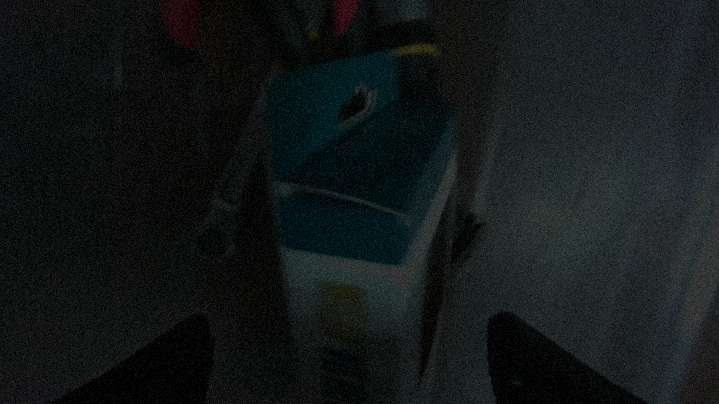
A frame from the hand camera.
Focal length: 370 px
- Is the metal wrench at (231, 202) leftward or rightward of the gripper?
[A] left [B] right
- A
